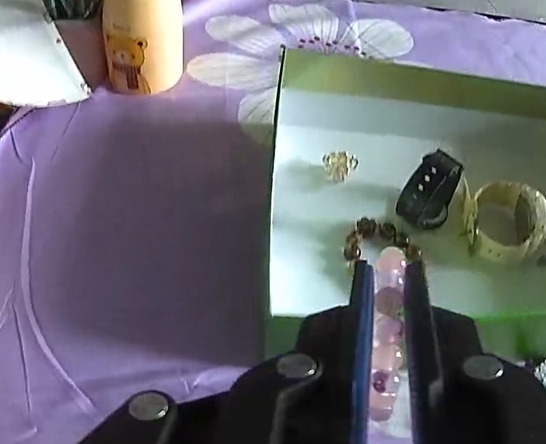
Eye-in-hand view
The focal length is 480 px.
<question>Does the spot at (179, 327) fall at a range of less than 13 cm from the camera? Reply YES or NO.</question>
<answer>NO.</answer>
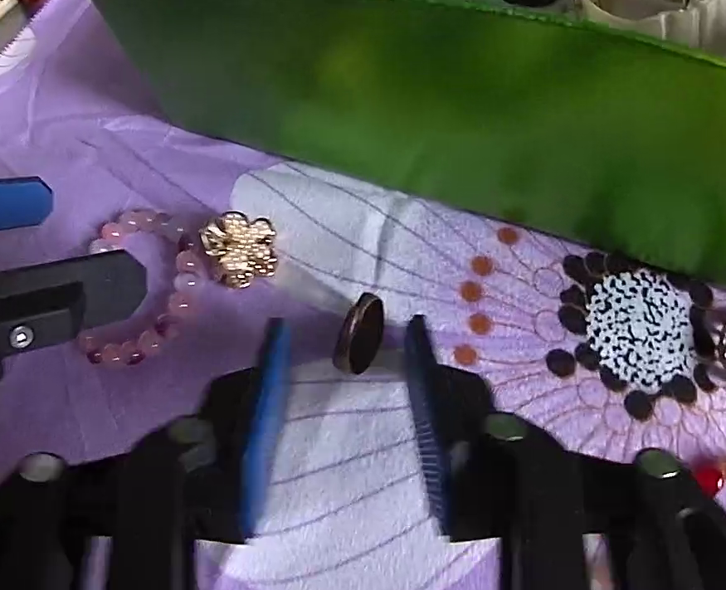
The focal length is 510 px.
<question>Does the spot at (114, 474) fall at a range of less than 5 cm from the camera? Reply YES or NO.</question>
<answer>NO.</answer>
